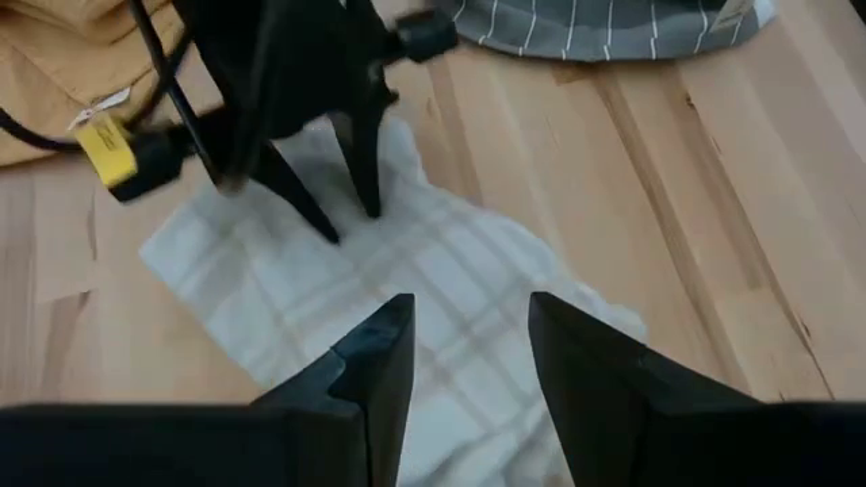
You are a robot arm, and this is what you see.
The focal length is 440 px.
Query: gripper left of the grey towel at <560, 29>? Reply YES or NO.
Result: YES
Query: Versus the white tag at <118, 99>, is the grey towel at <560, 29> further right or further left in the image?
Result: right
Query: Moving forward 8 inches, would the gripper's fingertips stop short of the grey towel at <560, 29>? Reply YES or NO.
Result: YES
